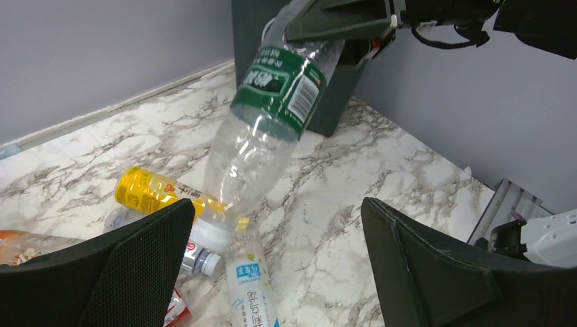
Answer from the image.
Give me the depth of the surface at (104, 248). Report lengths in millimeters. around 81 mm
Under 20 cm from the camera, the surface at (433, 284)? yep
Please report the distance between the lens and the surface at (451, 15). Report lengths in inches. around 10.7 in
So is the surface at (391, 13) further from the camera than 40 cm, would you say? nope
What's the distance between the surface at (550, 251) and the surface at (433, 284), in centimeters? around 43.1 cm
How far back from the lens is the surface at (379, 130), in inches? around 29.7 in
